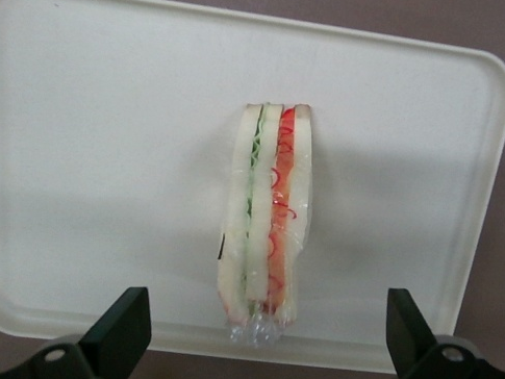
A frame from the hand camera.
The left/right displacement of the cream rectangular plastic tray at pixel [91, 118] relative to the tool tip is 13.7 cm left.
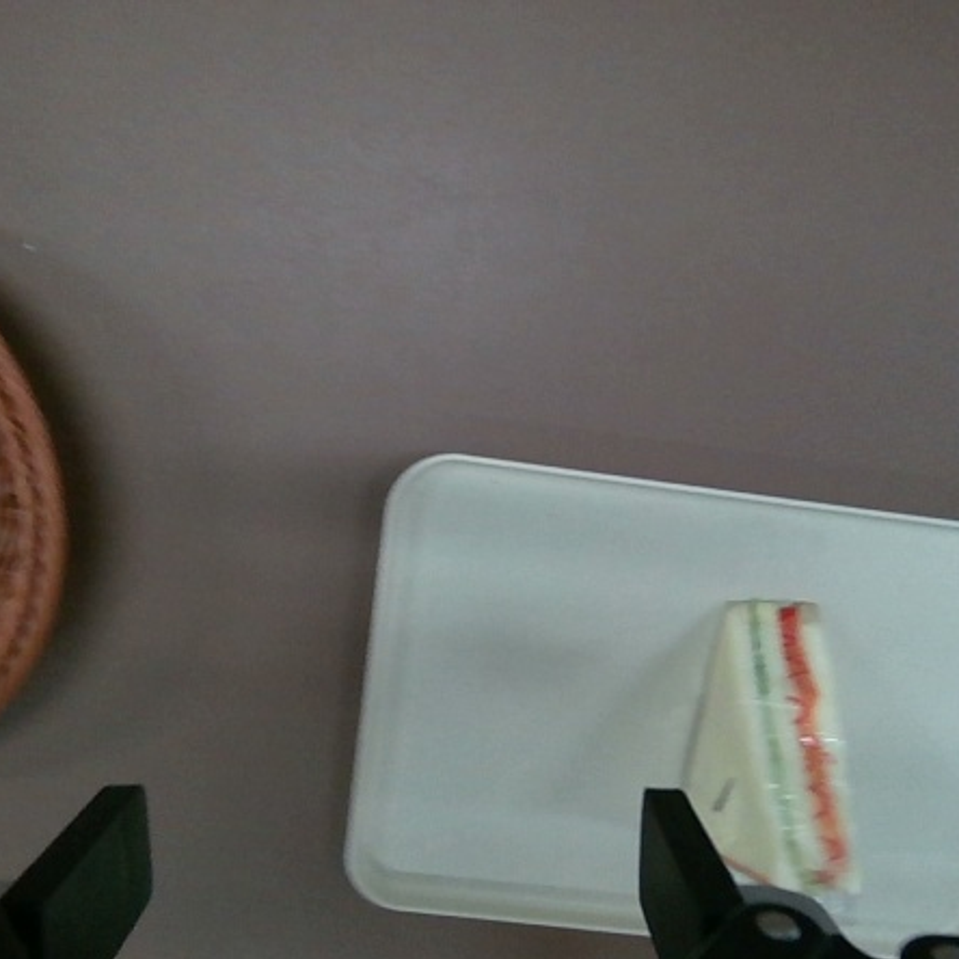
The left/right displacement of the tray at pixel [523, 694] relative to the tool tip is 4.7 cm right.
